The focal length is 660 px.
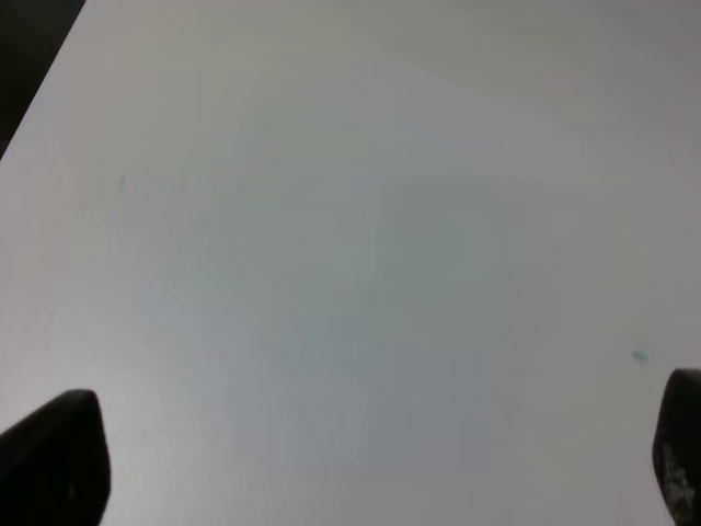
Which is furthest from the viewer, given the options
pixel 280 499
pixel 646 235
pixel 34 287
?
pixel 646 235

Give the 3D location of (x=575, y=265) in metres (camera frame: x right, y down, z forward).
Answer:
(0.144, 0.004, 0.426)

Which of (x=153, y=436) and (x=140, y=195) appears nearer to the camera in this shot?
(x=153, y=436)

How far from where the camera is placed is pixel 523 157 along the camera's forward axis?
1.541ft

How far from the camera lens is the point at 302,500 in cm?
32.8

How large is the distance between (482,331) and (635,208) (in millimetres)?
155

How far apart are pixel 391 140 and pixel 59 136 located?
21.8 centimetres

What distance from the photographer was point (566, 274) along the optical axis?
421mm

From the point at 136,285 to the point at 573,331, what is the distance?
0.843 ft

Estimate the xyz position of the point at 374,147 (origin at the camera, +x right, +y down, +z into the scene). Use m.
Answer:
(0.017, -0.077, 0.457)

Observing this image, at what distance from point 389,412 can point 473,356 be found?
61 millimetres

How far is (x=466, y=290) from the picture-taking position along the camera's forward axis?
404 millimetres

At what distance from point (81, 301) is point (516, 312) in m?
0.250

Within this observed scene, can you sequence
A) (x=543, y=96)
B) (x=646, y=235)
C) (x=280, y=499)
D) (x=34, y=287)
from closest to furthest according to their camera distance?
(x=280, y=499) → (x=34, y=287) → (x=646, y=235) → (x=543, y=96)

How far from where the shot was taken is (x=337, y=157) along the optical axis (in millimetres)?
448

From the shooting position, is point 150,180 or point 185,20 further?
point 185,20

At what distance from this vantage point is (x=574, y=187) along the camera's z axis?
46.0 cm

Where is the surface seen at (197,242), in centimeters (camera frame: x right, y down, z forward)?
(-9.1, -1.0, 40.0)

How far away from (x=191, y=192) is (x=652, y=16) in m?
0.424

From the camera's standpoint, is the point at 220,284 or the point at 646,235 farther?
the point at 646,235

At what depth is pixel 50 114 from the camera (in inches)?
17.47

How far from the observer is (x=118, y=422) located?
1.112ft

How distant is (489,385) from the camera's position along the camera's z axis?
0.372 metres
